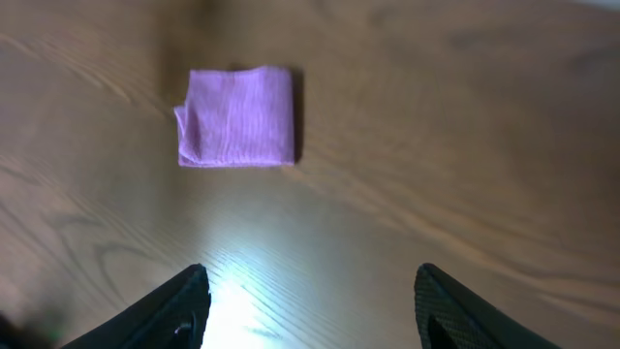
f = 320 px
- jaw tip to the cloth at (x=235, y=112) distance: 34cm
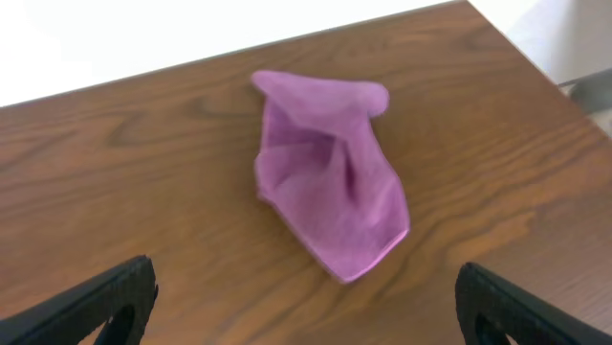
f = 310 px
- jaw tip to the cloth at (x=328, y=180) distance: 20cm
